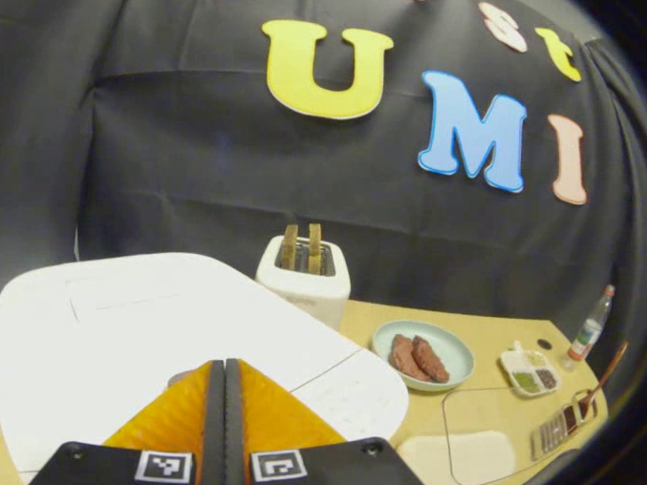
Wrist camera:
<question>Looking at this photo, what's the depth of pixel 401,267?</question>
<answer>81.3 centimeters</answer>
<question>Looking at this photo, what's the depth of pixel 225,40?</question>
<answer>63.3 centimeters</answer>
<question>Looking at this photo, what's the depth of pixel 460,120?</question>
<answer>70.1 centimeters</answer>
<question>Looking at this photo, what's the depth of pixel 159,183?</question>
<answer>72.1 centimeters</answer>
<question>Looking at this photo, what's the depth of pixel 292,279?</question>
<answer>40.4 centimeters</answer>
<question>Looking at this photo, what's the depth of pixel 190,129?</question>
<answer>69.0 centimeters</answer>
